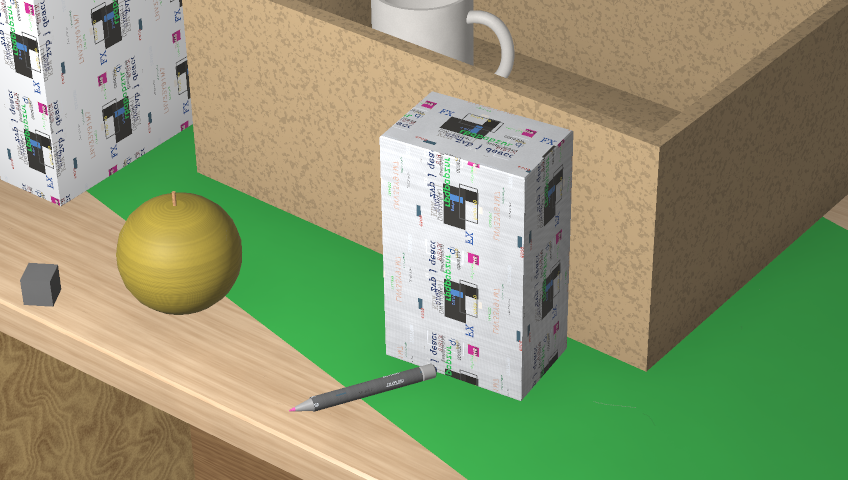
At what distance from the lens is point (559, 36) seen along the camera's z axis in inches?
64.78

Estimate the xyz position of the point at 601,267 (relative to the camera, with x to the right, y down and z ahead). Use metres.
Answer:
(0.113, 0.018, 1.317)

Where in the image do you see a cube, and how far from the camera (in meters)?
(40, 284), 1.394 meters

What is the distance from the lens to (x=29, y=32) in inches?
56.32

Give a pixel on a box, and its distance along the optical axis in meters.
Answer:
(476,242), 1.261 meters

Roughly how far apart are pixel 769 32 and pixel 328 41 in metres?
0.342

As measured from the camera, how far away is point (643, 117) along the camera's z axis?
1.594 meters

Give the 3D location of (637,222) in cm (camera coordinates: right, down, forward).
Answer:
(13.2, -1.1, 127.9)

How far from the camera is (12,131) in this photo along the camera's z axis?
149.8 cm

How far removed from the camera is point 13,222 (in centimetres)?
149.0

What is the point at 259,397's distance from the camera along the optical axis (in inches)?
51.90

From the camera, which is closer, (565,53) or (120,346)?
(120,346)

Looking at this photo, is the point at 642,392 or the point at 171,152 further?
the point at 171,152

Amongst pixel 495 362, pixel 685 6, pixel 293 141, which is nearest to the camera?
pixel 495 362

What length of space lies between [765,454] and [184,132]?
1.819 feet

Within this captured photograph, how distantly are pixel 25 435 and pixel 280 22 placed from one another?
80.3 centimetres

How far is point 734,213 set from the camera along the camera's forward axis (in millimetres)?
1359

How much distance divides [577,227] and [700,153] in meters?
0.092

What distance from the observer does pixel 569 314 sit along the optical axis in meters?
1.356
